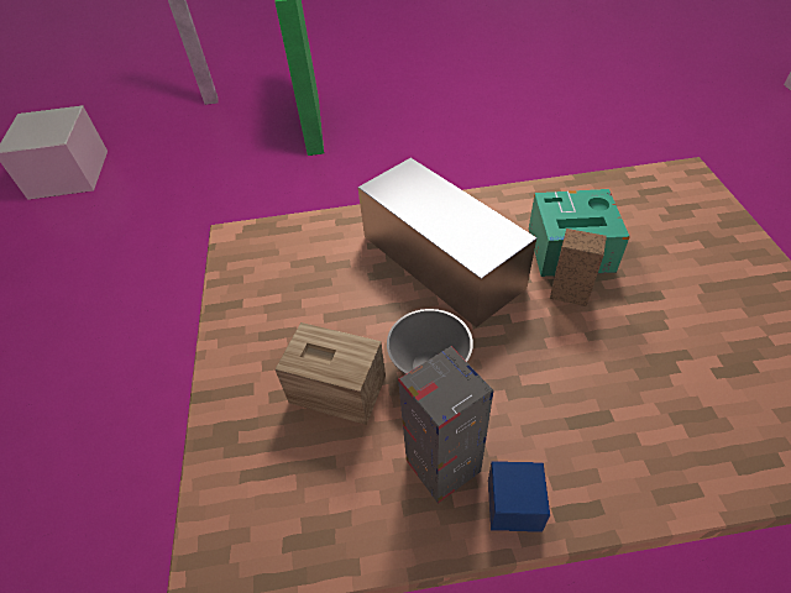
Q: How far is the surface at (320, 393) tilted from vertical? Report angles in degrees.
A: 0 deg
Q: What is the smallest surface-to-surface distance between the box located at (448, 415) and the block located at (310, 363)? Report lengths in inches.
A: 2.3 inches
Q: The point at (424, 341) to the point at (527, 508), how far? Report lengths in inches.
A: 8.7 inches
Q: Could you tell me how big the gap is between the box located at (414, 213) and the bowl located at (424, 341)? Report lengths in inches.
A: 1.3 inches
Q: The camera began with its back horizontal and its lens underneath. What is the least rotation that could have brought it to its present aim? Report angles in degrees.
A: 41 deg
